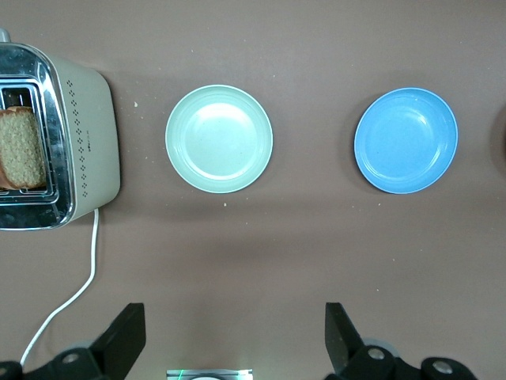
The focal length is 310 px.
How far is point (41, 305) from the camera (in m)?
0.655
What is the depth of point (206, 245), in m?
0.634
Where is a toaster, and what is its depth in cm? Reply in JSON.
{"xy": [67, 95], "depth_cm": 41.8}
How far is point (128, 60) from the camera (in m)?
0.556
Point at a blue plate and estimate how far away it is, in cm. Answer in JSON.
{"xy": [406, 136], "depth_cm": 58.3}
